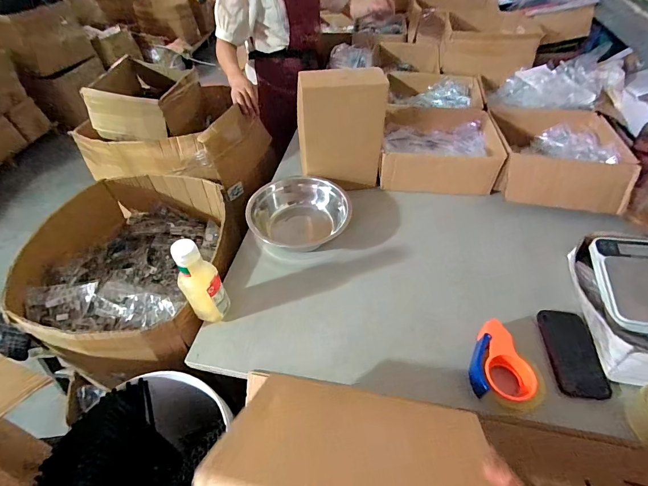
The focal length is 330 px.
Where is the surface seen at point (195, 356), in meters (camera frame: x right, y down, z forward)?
(-0.247, 0.218, 0.631)

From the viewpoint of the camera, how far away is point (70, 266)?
793 millimetres

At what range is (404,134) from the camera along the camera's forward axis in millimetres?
1079

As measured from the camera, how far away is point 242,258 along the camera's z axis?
78.3 cm

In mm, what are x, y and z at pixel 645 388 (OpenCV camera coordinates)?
(537, 244, 550)

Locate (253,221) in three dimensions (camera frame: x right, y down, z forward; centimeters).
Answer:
(-16.9, -5.1, 79.1)

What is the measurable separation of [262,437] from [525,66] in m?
1.425

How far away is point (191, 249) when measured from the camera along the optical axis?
545 mm

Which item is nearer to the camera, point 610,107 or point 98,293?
point 98,293

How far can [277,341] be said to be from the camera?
65.8cm

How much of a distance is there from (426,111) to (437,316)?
2.452 ft

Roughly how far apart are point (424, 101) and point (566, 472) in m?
1.148

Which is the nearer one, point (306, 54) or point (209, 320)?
point (209, 320)

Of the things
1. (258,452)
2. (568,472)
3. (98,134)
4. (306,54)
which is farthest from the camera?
(306,54)

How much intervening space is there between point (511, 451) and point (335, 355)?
32.2cm

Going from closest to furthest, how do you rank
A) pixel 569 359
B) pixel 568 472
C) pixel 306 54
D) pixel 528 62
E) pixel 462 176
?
pixel 568 472 < pixel 569 359 < pixel 462 176 < pixel 528 62 < pixel 306 54

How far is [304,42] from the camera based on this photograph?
4.445 feet

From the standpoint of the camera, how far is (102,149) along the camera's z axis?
932 mm

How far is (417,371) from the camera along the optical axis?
24.64 inches

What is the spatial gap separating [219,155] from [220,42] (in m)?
0.519

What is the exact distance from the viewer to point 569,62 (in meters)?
1.168

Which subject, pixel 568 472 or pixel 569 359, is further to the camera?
pixel 569 359

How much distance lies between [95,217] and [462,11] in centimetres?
174.7
